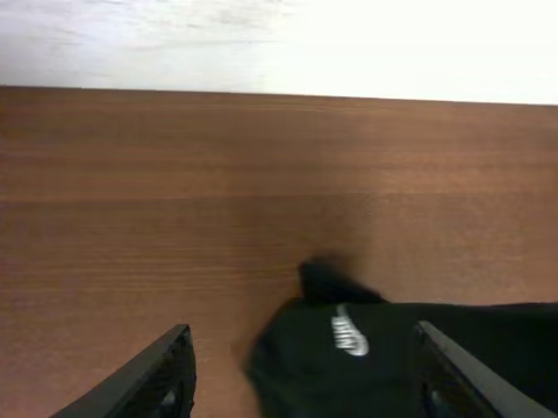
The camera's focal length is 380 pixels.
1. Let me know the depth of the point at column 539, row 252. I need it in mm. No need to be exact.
474
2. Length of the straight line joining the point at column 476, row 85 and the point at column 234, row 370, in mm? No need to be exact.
484
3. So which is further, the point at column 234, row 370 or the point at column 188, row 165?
point at column 188, row 165
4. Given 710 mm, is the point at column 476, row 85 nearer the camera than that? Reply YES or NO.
YES
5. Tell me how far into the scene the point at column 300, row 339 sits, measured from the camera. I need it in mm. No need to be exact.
392
